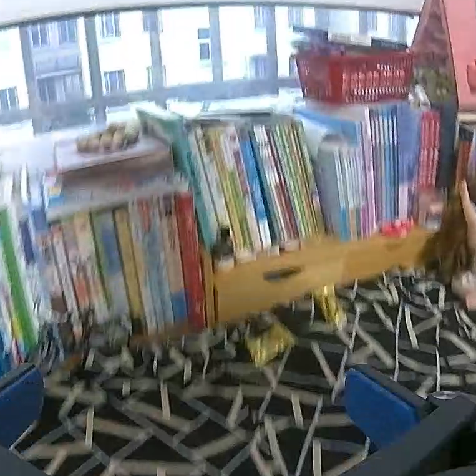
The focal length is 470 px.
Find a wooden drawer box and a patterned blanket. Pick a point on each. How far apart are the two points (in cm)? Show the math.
Wooden drawer box: at (257, 285), depth ≈ 73.7 cm
Patterned blanket: at (181, 417), depth ≈ 57.5 cm
Offset across the image ≈ 19.9 cm
Depth offset = 73.7 - 57.5 = 16.2 cm
Total distance = √(offset across the image² + depth offset²) = √(19.9² + 16.2²) = 25.7 cm
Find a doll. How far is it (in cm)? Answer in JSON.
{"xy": [472, 251], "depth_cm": 74.1}
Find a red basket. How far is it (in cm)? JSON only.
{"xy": [330, 77], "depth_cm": 70.9}
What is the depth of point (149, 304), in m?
0.74
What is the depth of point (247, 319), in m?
0.74
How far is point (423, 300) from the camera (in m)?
0.75
